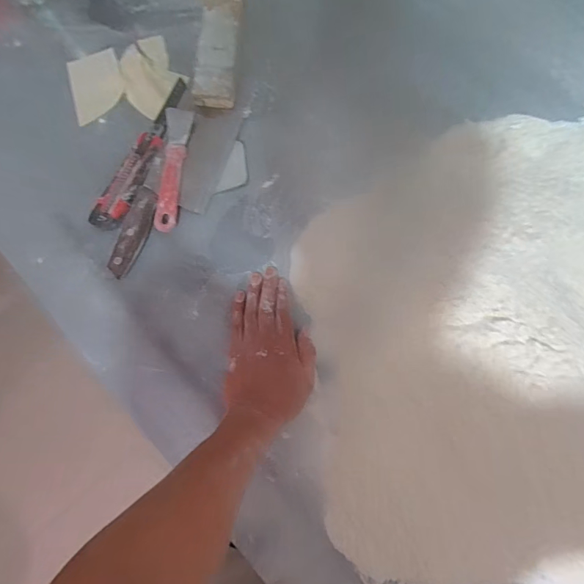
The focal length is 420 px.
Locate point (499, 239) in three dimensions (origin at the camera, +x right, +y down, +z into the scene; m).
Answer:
(0.240, -0.061, 0.483)

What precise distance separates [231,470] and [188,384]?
182 millimetres

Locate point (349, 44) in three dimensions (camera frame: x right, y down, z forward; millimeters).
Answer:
(82, -353, 594)

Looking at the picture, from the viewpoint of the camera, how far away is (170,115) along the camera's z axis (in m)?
0.57

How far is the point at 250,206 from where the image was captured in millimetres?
560

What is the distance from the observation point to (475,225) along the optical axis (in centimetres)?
49.7

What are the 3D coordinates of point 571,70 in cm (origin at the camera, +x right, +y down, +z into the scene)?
(37.5, -29.7, 56.0)

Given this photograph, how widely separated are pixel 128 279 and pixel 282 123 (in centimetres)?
29.9

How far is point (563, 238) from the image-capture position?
1.569 ft

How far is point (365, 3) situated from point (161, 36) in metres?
0.30

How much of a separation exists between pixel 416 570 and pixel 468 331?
11.51 inches

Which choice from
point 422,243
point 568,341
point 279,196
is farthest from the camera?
point 279,196

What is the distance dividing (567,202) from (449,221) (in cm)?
13.1

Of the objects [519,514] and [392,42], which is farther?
[392,42]

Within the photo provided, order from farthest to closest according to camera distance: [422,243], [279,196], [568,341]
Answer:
[279,196]
[422,243]
[568,341]

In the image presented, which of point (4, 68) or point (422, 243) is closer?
point (422, 243)

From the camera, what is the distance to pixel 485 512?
0.47 m

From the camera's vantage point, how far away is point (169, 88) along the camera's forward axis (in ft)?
1.92

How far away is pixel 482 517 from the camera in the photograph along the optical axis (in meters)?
0.47

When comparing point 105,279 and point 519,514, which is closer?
point 519,514

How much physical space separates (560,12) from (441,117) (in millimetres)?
202

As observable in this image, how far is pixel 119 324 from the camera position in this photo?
0.55m

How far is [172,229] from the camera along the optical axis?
21.77 inches
